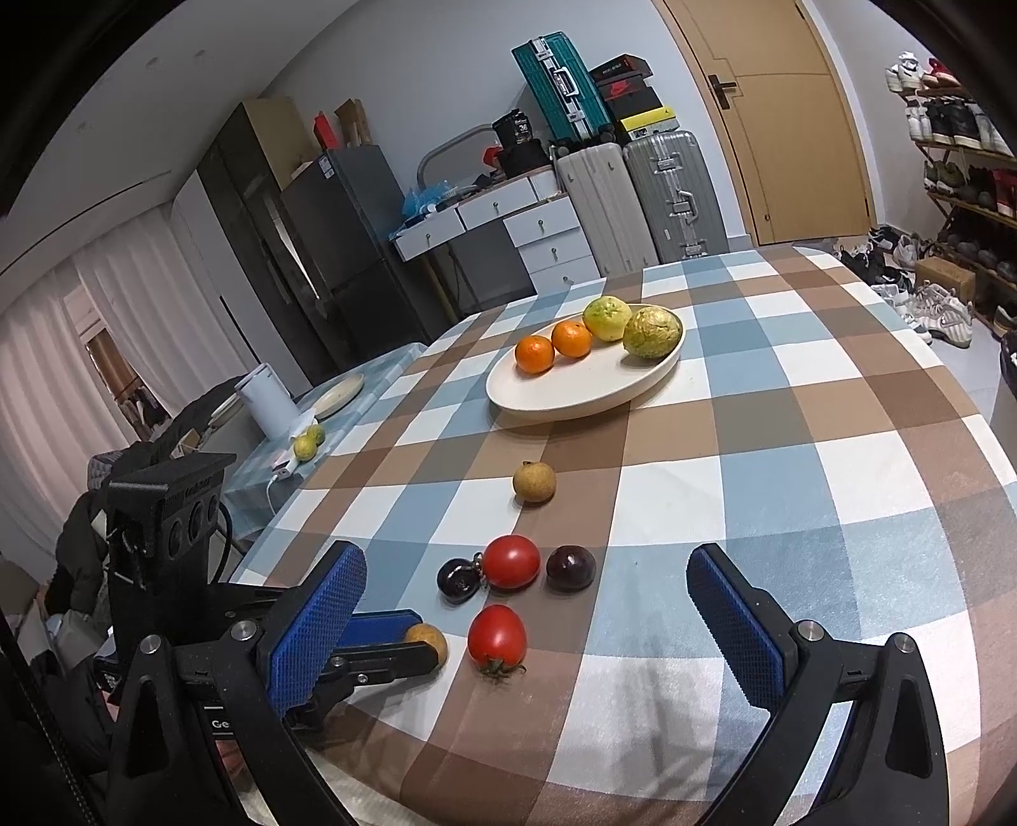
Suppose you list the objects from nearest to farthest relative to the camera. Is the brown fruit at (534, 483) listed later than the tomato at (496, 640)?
yes
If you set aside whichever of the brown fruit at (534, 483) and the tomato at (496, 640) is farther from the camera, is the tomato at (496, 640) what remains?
yes
